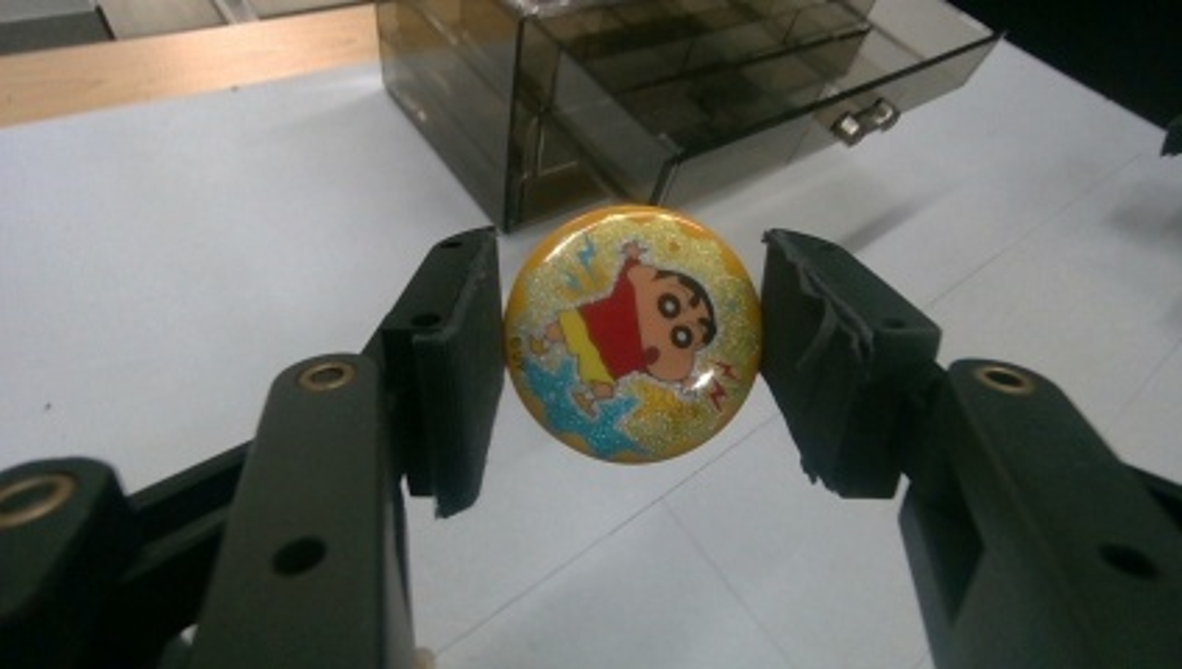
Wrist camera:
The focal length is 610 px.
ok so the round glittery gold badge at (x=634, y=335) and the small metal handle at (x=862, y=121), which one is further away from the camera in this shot The small metal handle is farther.
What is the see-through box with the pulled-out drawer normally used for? It is normally used for storing and organizing small items.
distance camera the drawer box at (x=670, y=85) The drawer box at (x=670, y=85) sits about 260 millimetres away.
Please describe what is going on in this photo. A dark two-jawed gripper is holding a round, glittery badge with a cartoon character in a red top and yellow shorts. Behind it, a smoky see-through box with an open drawer sits on a pale surface. A strip of light wood is visible at the upper left.
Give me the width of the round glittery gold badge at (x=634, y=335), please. Maybe 40 millimetres.
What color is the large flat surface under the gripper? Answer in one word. White
